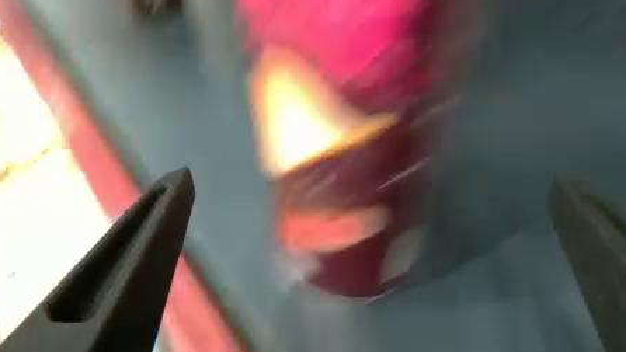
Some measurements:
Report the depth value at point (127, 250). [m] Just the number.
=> 0.093
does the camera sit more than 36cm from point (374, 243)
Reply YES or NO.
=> NO
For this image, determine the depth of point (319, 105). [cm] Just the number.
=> 13.2
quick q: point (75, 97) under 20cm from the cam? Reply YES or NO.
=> NO
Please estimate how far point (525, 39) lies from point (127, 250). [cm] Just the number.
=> 34.4
